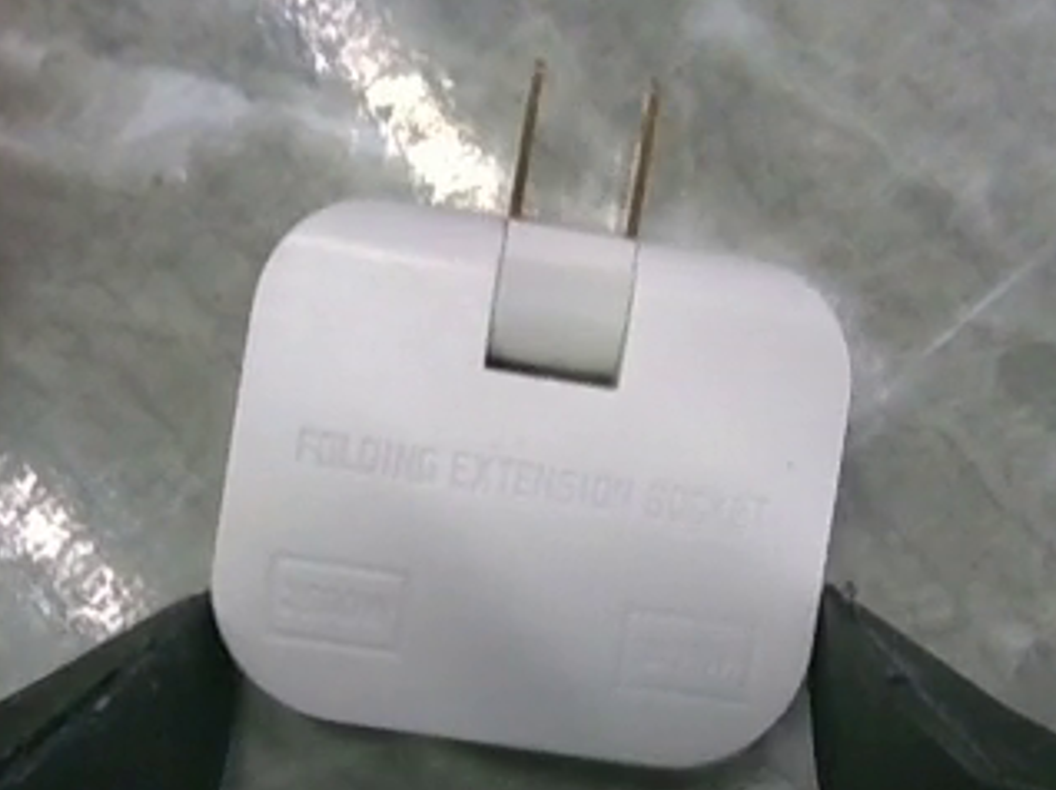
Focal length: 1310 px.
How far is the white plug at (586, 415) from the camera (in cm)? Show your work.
Physical size ≈ 6.2 cm
Opposite edges: (243, 365), (841, 453)
Size in the image = √((841 − 243)² + (453 − 365)²) = 604 px
Distance = focal length × physical size / size in the image = 1310 × 6.2 / 604 = 13.4 cm
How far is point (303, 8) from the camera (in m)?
0.152
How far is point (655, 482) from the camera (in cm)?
13.4
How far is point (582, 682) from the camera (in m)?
0.136
